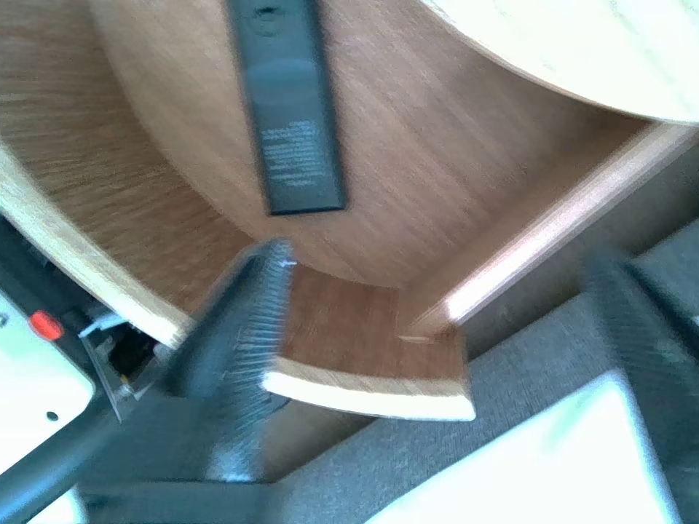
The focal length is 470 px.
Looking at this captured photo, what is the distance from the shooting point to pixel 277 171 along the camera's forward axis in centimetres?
28.0

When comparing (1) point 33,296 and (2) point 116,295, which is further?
(1) point 33,296

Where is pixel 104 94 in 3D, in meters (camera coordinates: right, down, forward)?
(-0.138, -0.095, 0.276)

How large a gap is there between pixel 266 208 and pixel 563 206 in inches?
7.24

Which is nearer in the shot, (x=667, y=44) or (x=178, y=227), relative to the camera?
(x=667, y=44)

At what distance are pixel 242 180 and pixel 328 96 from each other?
0.083 m

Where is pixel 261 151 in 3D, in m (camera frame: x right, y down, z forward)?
(-0.051, -0.065, 0.277)

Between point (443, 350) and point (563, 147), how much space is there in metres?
0.138

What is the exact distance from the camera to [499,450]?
539 millimetres

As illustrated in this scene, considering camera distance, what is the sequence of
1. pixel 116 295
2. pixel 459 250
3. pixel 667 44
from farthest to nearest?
pixel 459 250 → pixel 116 295 → pixel 667 44

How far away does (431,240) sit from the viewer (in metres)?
0.299

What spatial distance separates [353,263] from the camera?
314 mm

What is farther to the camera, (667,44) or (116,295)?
(116,295)

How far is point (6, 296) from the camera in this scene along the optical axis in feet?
1.020

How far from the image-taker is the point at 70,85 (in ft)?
0.834

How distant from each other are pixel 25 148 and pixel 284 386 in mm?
154

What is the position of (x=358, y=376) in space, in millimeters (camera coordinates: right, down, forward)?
(5, 55, 223)

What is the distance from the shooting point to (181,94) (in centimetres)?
29.4

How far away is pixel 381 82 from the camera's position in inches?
10.65

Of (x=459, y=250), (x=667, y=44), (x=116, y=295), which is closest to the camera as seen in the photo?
(x=667, y=44)

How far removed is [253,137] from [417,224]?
11.1 centimetres

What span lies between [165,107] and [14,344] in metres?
0.169

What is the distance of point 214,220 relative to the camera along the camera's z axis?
30.5cm
